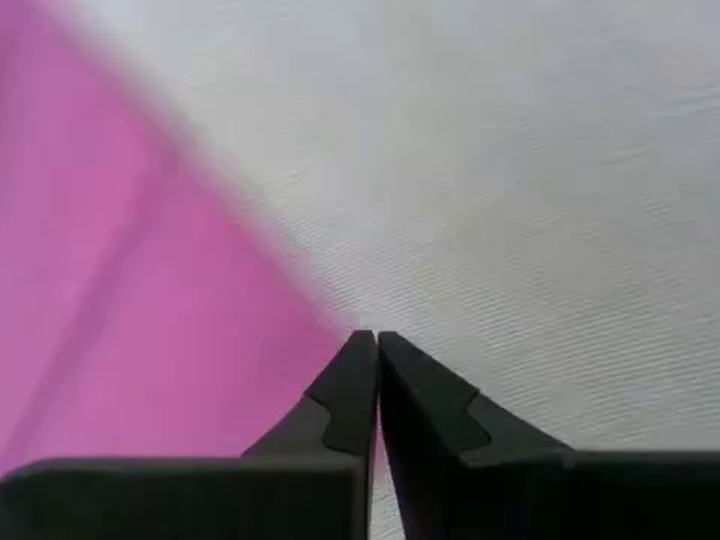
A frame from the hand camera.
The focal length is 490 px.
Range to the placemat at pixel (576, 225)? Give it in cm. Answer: 11.3 cm
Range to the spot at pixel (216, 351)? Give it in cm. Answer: 16.7 cm
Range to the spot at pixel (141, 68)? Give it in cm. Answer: 18.2 cm
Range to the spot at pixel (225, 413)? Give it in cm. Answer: 16.5 cm
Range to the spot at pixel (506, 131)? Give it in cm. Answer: 12.0 cm
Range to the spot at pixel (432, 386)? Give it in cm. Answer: 7.7 cm
